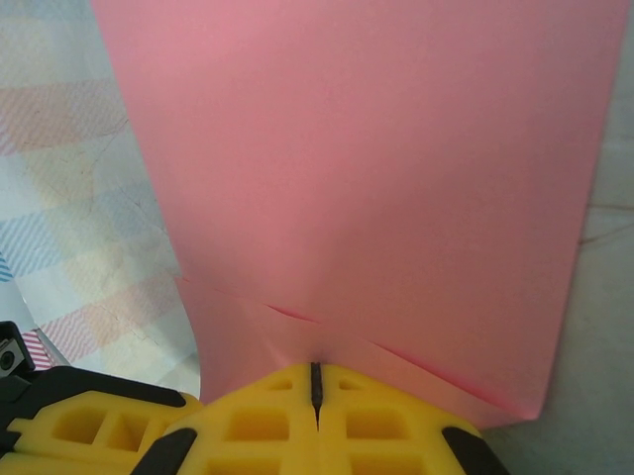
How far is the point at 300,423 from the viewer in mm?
64

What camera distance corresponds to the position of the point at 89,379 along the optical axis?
0.359ft

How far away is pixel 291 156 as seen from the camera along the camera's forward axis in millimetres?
73

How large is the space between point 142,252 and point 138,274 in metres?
0.017

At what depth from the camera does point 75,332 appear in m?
0.333

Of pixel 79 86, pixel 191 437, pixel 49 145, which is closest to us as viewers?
pixel 191 437

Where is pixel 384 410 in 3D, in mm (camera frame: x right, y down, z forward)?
(13, 31, 69)

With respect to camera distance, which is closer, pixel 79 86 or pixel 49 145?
pixel 79 86

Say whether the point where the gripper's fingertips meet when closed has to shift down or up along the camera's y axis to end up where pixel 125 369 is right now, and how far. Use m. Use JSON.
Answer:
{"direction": "down", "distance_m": 0.049}

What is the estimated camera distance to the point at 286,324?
95mm

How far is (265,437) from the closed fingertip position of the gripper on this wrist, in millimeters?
24

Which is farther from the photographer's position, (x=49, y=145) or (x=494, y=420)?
(x=49, y=145)

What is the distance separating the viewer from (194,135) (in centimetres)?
9.3

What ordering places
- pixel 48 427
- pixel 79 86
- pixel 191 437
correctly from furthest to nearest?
pixel 79 86 > pixel 48 427 > pixel 191 437

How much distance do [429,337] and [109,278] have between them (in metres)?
0.177

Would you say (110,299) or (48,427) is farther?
(110,299)

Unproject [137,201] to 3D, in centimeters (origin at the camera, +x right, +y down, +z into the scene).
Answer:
(-6.0, -1.3, 13.3)

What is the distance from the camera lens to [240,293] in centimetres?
10.6

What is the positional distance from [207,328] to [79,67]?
0.311ft

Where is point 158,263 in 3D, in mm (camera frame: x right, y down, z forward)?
(-56, 9, 141)

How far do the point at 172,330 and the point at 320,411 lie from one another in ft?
0.351

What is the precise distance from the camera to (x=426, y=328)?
66 mm

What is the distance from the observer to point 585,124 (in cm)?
4.1

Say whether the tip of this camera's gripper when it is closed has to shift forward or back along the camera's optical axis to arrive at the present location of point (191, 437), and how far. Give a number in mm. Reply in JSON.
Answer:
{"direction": "back", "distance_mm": 33}

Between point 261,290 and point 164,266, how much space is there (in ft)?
0.185

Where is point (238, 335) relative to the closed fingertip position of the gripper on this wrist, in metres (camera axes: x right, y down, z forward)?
(-0.024, -0.006, 0.024)

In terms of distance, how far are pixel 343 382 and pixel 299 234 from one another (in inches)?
1.26
